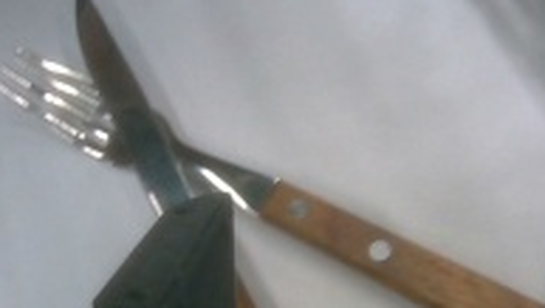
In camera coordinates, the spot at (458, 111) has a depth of 193 mm.
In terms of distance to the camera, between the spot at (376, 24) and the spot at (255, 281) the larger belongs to the spot at (376, 24).
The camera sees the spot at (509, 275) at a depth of 168 mm.
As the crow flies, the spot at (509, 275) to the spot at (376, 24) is 97 mm.
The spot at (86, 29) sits 233 mm from the camera.
